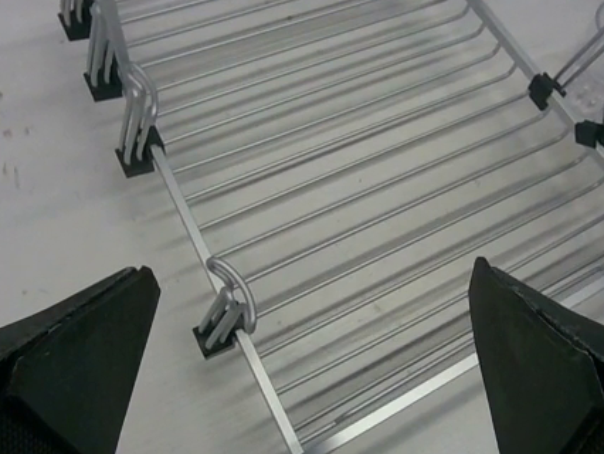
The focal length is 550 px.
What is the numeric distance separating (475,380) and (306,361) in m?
0.122

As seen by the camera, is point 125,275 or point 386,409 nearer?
point 125,275

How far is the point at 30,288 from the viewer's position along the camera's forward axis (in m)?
0.394

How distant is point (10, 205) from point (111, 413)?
1.128 feet

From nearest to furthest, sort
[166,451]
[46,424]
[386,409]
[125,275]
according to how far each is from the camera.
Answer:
[46,424]
[125,275]
[386,409]
[166,451]

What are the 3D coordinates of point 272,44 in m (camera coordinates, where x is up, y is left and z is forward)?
(0.167, 0.026, 0.506)

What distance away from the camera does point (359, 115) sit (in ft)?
1.581

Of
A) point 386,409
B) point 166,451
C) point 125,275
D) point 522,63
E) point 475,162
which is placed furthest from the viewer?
point 475,162

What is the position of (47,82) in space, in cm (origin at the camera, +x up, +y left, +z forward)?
(11.9, 21.0, 46.4)

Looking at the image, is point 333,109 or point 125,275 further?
point 333,109

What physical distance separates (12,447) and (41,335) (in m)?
0.018

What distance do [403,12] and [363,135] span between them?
0.513 feet

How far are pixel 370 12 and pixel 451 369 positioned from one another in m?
0.374

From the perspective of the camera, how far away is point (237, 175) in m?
0.447

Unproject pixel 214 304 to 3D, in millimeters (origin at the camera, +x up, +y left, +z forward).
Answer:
(-41, 46, 299)

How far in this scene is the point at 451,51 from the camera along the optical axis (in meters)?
0.521

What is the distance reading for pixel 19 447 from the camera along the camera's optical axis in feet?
0.295

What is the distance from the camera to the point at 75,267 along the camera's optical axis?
402mm

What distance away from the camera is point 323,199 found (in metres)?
0.444

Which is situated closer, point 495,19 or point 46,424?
point 46,424

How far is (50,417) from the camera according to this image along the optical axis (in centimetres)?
9.9

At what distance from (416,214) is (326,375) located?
0.147 meters

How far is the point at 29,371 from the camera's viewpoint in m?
0.092
